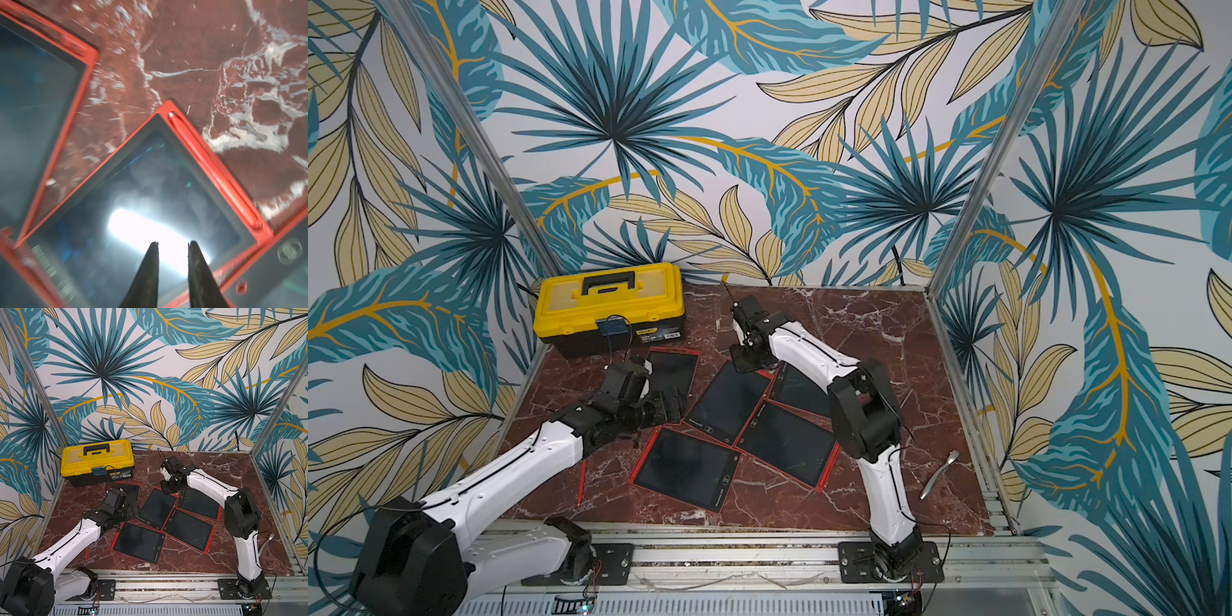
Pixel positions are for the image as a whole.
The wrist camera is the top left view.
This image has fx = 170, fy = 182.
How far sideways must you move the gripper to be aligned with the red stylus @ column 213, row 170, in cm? Right by 3.5 centimetres.
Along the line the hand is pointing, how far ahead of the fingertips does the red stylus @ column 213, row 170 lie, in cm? Approx. 6.8 centimetres.
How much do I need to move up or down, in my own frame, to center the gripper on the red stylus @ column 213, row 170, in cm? Up by 0.5 centimetres.
